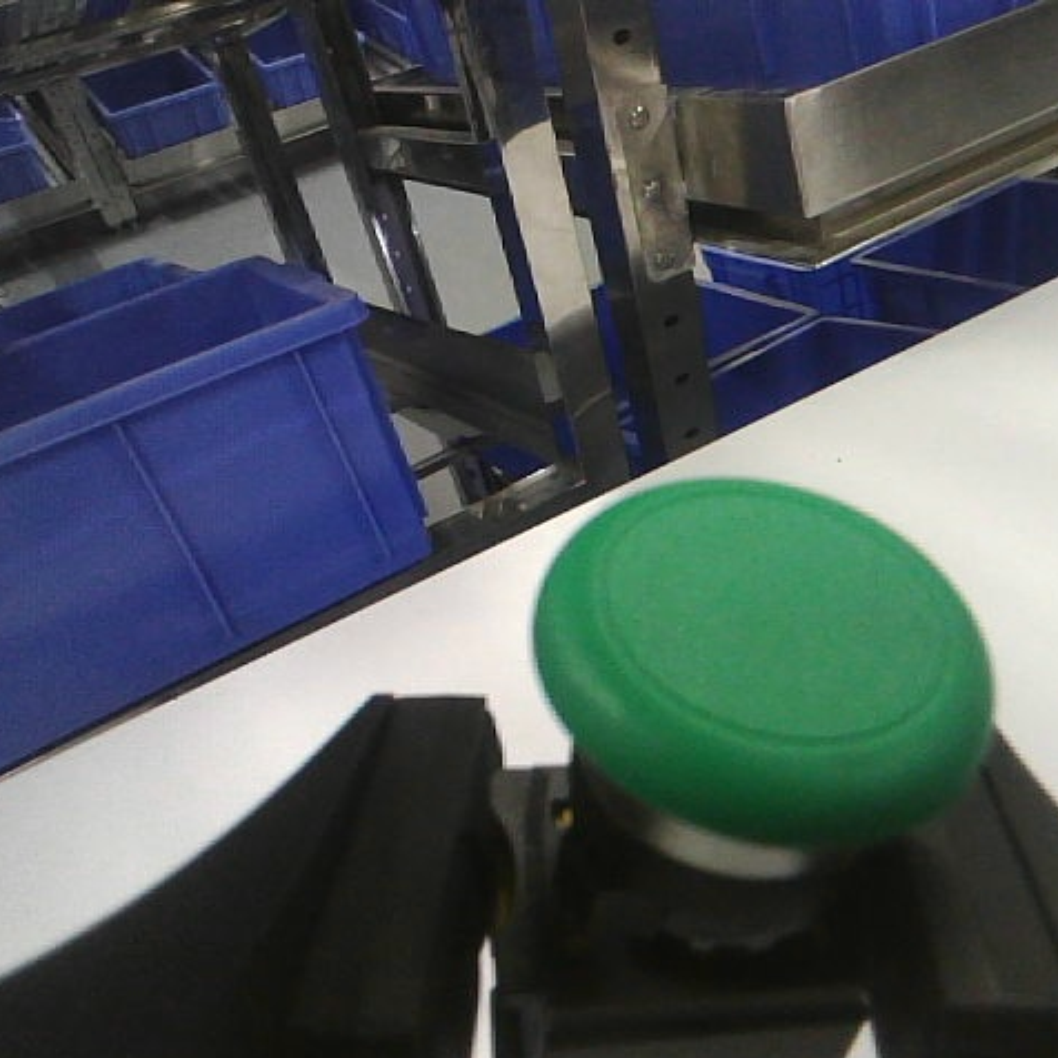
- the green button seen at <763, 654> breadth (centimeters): 3.7
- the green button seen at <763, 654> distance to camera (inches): 3.4
